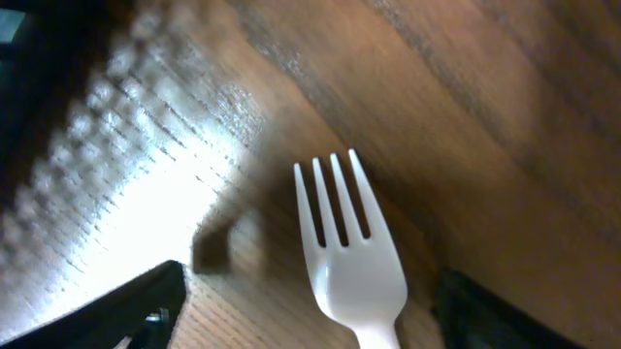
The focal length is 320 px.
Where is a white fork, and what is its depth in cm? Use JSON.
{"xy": [346, 257], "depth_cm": 9.4}
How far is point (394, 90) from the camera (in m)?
0.08
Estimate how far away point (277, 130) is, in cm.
8.8
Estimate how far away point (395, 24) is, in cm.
7.7
